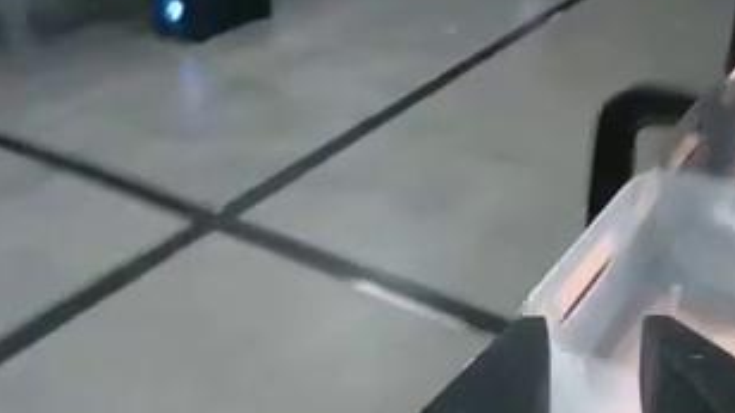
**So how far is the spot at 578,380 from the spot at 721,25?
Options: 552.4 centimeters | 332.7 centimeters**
332.7 centimeters

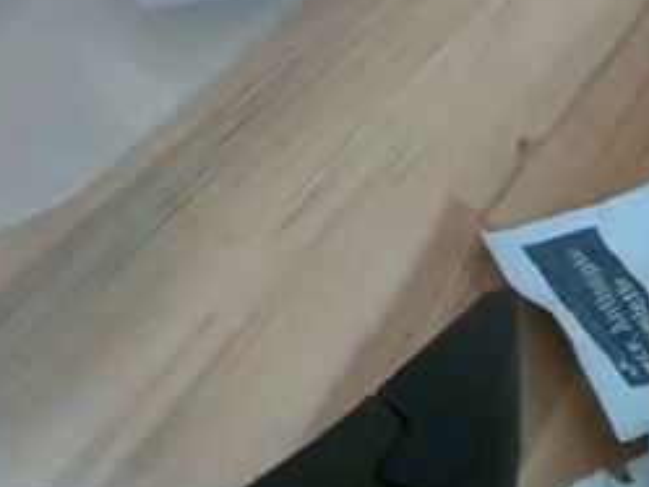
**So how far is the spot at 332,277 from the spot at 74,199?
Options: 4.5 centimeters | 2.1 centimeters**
4.5 centimeters

